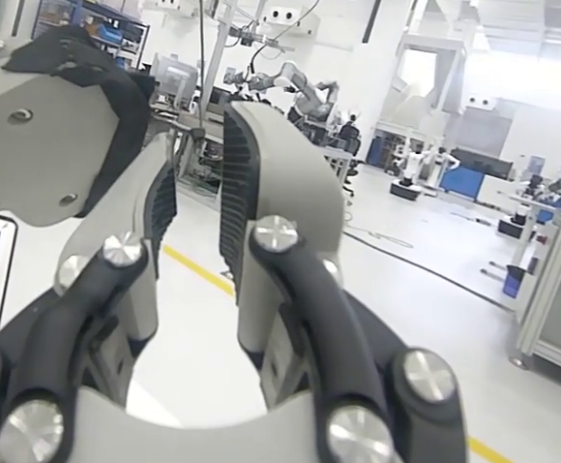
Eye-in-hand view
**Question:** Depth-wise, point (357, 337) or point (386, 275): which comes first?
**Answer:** point (357, 337)

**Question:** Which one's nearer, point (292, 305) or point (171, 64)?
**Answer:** point (292, 305)

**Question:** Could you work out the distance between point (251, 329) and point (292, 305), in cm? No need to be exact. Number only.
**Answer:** 2

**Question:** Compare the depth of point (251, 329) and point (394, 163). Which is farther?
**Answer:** point (394, 163)

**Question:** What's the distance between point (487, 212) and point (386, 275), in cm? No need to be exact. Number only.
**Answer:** 416

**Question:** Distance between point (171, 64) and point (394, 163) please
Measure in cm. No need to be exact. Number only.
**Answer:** 446

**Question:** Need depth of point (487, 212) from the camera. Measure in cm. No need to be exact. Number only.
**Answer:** 720

